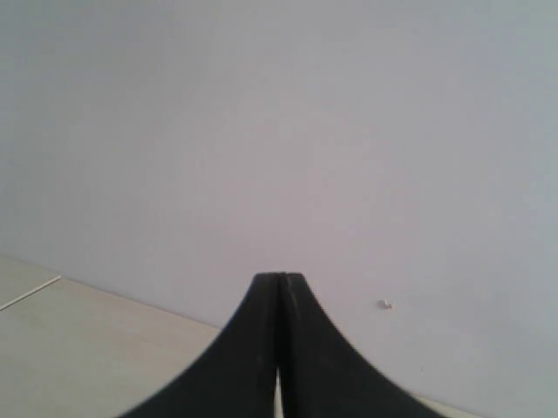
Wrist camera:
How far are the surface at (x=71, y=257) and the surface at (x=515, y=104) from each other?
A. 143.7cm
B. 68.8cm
B. 68.8cm
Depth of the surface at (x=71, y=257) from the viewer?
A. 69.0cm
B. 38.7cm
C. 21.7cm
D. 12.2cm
A. 69.0cm
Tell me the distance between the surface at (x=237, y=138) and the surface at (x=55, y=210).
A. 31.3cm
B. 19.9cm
A. 31.3cm
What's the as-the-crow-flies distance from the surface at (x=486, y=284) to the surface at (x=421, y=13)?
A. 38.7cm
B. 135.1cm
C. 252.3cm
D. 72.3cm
A. 38.7cm
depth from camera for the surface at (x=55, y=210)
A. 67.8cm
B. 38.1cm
A. 67.8cm
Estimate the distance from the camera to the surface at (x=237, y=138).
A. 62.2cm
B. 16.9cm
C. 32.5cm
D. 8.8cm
A. 62.2cm
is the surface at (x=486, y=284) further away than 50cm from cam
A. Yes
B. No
A. Yes
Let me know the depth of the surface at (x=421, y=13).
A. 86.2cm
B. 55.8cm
B. 55.8cm
